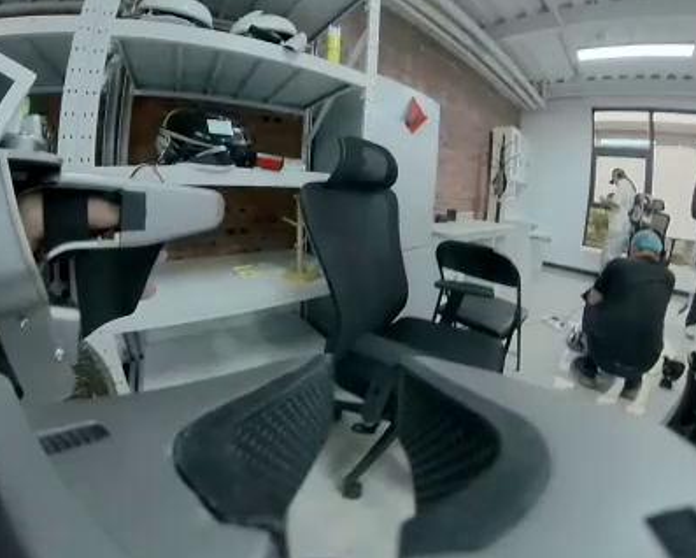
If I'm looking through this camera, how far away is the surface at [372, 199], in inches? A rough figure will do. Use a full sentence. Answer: Looking through the camera, the surface at [372, 199] is about 37 inches away.
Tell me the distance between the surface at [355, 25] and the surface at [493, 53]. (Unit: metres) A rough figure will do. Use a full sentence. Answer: The distance from the surface at [355, 25] to the surface at [493, 53] is 1.60 metres.
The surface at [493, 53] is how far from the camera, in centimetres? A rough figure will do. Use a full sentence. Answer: The camera sees the surface at [493, 53] at a depth of 184 centimetres.
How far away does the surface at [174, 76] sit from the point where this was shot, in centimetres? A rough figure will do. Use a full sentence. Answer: The estimated depth of the surface at [174, 76] from the camera is 78 centimetres.
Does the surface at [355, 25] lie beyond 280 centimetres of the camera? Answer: Nope
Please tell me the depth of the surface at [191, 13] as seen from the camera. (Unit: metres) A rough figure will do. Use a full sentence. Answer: In this image, the depth of the surface at [191, 13] is roughly 0.50 metres.
